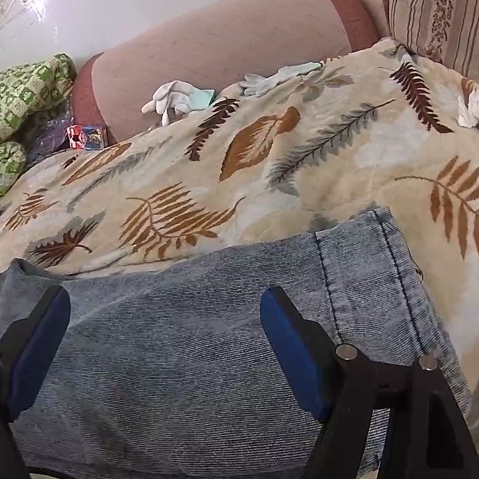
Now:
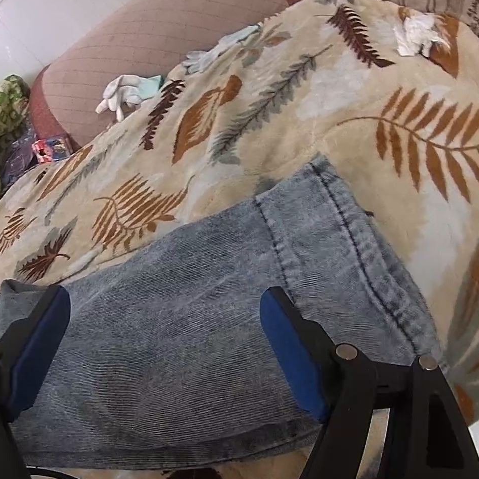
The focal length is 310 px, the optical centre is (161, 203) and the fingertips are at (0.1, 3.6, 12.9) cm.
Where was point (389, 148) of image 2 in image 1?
[441, 213]
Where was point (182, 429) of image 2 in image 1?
[209, 461]
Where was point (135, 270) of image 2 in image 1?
[174, 282]
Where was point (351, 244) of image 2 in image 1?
[403, 298]
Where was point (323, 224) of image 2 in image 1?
[378, 273]
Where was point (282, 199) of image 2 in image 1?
[342, 241]
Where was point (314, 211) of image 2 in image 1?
[370, 259]
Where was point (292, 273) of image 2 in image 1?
[343, 316]
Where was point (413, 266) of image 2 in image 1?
[451, 328]
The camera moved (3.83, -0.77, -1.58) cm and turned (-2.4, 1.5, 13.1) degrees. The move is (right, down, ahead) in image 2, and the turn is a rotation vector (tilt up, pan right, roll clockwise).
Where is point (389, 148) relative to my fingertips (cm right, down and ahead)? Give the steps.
Same point in image 1: (441, 213)
Lens distortion: too large to triangulate
Estimated depth ~ 20.1 cm
Right of the camera ~ 18.8 cm
Down from the camera ~ -4.5 cm
Offset = (right, down, depth) - fingertips = (18.8, -4.5, 20.1) - (0.1, 3.6, 12.9) = (18.7, -8.1, 7.2) cm
Between the fingers? no
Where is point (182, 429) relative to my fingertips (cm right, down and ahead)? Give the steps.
Same point in image 1: (209, 461)
Lens distortion: too large to triangulate
Estimated depth ~ 13.9 cm
Right of the camera ~ 1.2 cm
Down from the camera ~ 12.6 cm
Offset = (right, down, depth) - fingertips = (1.2, 12.6, 13.9) - (0.1, 3.6, 12.9) = (1.1, 9.0, 1.0) cm
Between the fingers? no
